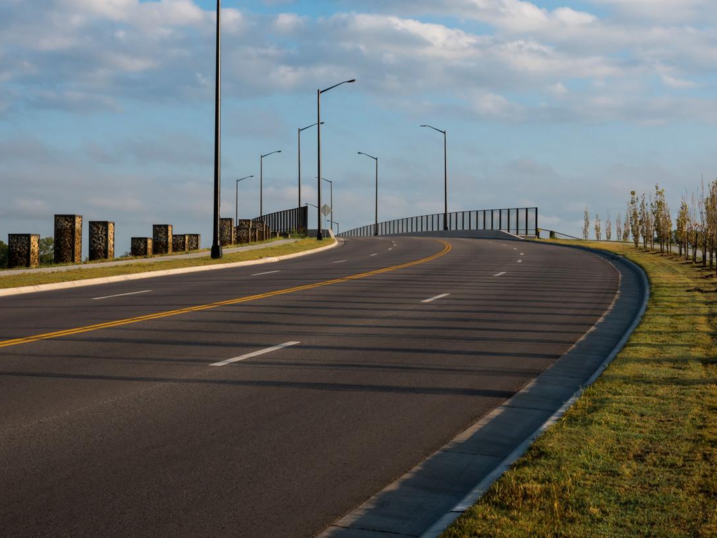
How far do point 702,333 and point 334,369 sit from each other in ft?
21.1

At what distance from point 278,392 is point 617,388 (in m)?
3.74

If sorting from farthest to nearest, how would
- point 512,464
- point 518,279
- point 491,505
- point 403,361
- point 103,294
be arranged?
point 518,279 → point 103,294 → point 403,361 → point 512,464 → point 491,505

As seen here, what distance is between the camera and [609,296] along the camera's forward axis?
19.1m

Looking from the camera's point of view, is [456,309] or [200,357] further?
[456,309]

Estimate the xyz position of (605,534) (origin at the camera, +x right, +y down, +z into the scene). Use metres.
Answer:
(1.47, 1.58, 4.64)

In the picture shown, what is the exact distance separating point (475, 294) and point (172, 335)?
8544 millimetres

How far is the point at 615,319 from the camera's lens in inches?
589

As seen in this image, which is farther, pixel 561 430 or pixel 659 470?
pixel 561 430

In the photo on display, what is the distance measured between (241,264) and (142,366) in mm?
21390

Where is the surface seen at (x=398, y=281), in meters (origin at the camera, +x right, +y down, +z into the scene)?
(1.10, 0.36, 21.87)

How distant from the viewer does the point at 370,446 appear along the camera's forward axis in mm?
6835

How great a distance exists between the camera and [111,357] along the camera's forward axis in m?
10.7

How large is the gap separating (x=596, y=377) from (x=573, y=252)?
31.4 m

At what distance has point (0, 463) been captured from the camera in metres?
6.20

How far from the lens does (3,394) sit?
27.8 ft

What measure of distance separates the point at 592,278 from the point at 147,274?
14.2m

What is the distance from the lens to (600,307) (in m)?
16.8

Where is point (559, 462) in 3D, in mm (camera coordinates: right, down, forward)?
(1549, 1488, 6011)

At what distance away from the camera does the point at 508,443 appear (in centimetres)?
704

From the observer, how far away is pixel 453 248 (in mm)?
41722

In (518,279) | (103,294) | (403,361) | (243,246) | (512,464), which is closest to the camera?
(512,464)
